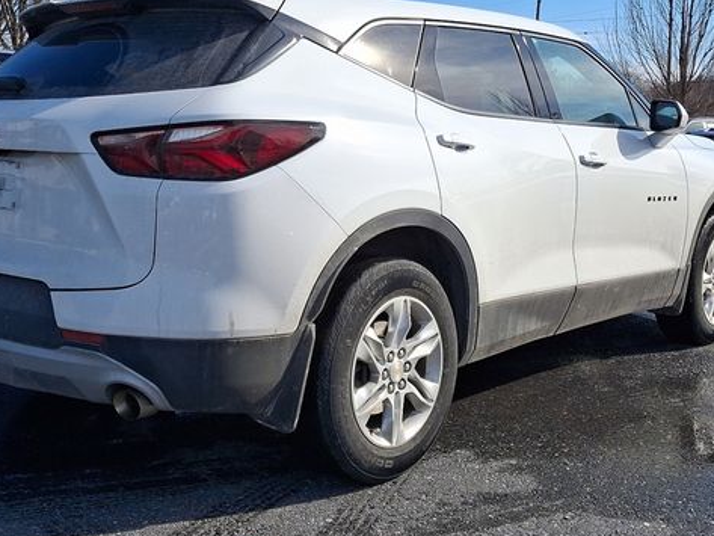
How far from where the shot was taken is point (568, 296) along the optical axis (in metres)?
4.17

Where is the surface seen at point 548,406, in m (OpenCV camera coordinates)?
(0.93, 0.67, 4.36)

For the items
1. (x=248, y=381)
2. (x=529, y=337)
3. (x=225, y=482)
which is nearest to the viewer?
(x=248, y=381)

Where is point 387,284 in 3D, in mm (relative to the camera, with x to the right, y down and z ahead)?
(108, 59, 3210)

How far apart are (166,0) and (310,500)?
1.88m

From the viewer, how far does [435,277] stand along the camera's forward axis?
3536mm

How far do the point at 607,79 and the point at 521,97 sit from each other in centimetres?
93

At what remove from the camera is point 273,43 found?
3071mm

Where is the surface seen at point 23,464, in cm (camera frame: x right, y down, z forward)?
(-132, 78, 350)

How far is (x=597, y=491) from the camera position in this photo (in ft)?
11.1

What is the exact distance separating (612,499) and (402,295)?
42.3 inches

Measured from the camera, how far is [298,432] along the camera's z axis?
359 centimetres

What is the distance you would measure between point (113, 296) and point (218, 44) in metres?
0.94

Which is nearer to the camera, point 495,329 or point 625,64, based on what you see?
point 495,329

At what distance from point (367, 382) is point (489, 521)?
641 millimetres

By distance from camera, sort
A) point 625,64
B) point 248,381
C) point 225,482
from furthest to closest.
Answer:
point 625,64 → point 225,482 → point 248,381

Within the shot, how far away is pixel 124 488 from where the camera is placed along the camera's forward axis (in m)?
3.30

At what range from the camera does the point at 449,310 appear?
349cm

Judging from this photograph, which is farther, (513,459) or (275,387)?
(513,459)

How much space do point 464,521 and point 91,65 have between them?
2.08m

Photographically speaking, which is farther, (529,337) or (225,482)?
(529,337)

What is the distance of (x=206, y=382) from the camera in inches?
111

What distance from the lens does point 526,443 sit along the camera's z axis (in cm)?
387
